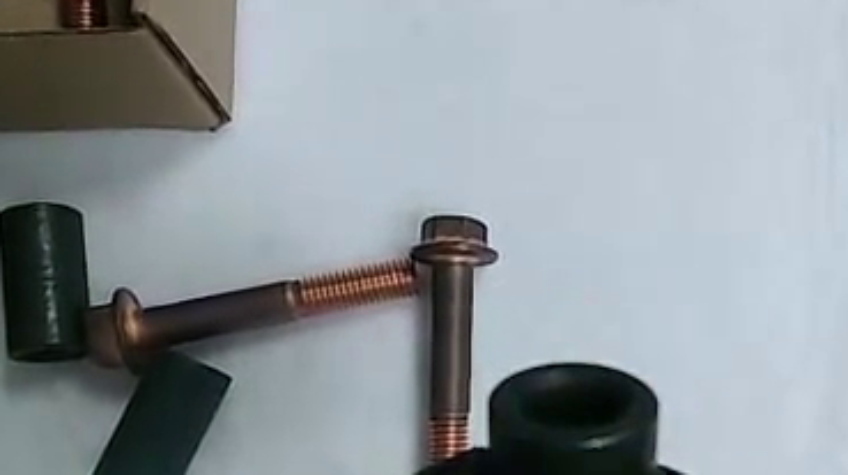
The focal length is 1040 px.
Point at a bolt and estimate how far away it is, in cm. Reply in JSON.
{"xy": [127, 331], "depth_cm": 22.8}
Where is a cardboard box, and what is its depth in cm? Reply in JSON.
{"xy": [157, 72], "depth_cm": 22.0}
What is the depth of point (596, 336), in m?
0.242
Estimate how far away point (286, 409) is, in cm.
23.9
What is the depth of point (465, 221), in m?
0.232
